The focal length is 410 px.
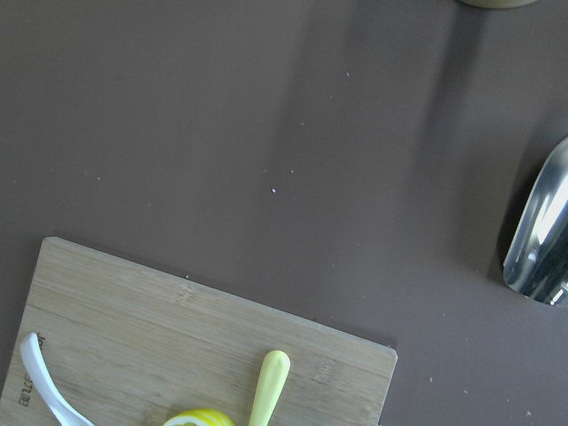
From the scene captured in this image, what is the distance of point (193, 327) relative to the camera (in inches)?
13.92

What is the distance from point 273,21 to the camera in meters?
0.362

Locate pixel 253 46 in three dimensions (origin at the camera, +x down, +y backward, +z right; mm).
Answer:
(-147, -364, -28)

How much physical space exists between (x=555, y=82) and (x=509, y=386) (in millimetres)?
250

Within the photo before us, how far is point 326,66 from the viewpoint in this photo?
355 millimetres

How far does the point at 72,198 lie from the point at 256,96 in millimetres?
199

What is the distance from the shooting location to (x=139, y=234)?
14.89 inches

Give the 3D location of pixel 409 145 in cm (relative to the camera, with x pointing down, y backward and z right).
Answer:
(-5.6, -34.5, 10.5)

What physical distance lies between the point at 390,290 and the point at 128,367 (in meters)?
0.238

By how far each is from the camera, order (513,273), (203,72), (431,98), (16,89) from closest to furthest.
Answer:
(513,273)
(431,98)
(203,72)
(16,89)

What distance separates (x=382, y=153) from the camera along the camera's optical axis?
1.143ft

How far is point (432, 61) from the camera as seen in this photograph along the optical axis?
0.343 m

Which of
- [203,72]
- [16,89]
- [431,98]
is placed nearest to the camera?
[431,98]

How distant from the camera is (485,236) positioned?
33.6cm

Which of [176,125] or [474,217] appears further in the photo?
[176,125]

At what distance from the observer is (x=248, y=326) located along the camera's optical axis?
348 mm

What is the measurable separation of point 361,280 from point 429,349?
7.8 centimetres

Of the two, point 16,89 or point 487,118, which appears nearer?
point 487,118

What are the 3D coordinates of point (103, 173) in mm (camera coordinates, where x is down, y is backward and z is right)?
(-36, -384, -170)

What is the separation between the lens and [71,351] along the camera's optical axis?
36.7cm

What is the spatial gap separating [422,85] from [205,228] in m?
0.224

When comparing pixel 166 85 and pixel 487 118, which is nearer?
pixel 487 118

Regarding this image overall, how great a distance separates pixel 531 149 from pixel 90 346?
41.1 cm
